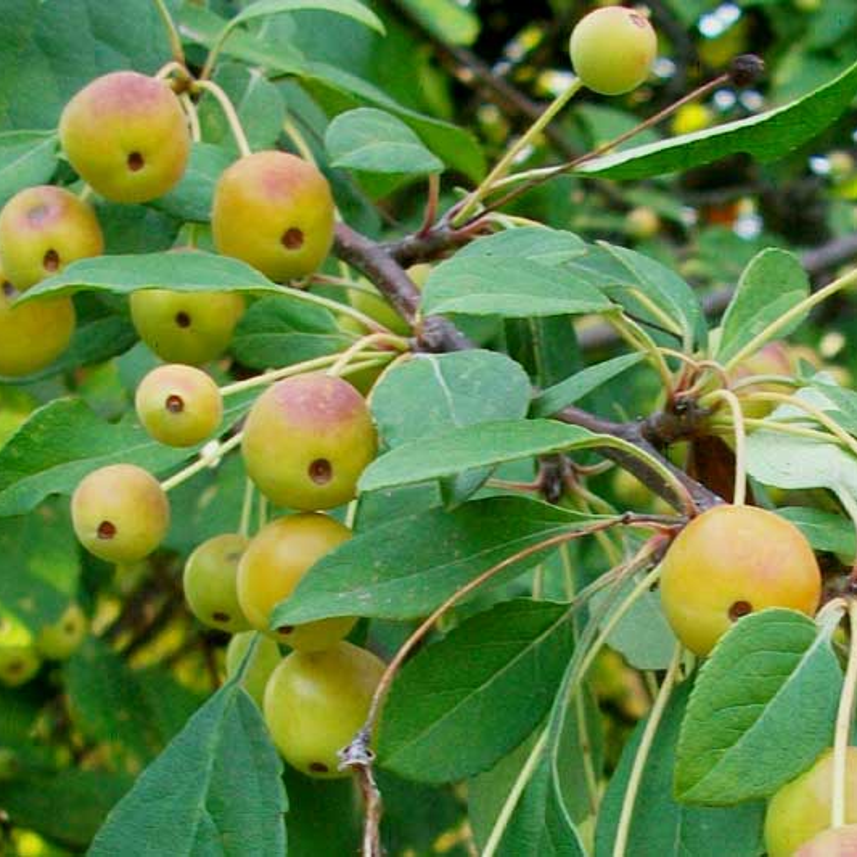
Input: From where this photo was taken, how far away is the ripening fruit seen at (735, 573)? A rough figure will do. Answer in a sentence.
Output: The depth at the ripening fruit seen at (735, 573) is 265 mm.
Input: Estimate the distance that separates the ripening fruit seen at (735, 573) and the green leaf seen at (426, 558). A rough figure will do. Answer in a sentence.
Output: Measured in 3D, the distance from the ripening fruit seen at (735, 573) to the green leaf seen at (426, 558) is 43 mm.
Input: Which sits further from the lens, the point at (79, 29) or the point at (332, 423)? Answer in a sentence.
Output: Looking at the point at (332, 423) and the point at (79, 29), the one further back is the point at (79, 29).
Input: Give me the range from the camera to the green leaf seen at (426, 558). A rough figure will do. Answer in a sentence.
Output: The green leaf seen at (426, 558) lies at roughly 291 mm from the camera.
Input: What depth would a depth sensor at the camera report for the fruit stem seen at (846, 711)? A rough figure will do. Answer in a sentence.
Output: The distance from the camera to the fruit stem seen at (846, 711) is 254 mm.
